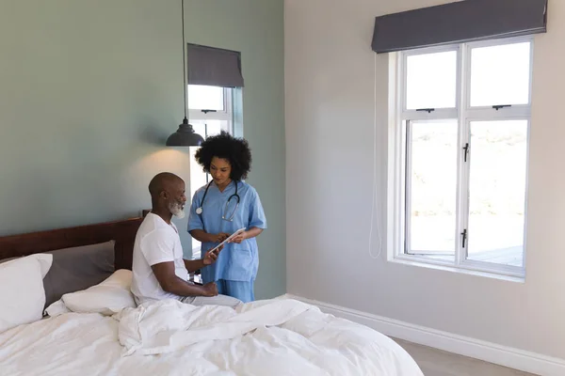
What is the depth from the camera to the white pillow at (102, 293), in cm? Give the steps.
Edge pixels: (62, 300), (132, 276)
True size across the view ≈ 36.7 cm
Size in the image = √((132 - 62)² + (300 - 276)²) = 74 px
Focal length ≈ 520 px
Distance from the camera = focal length × true size / size in the image = 520 × 36.7 / 74 = 257.9 cm
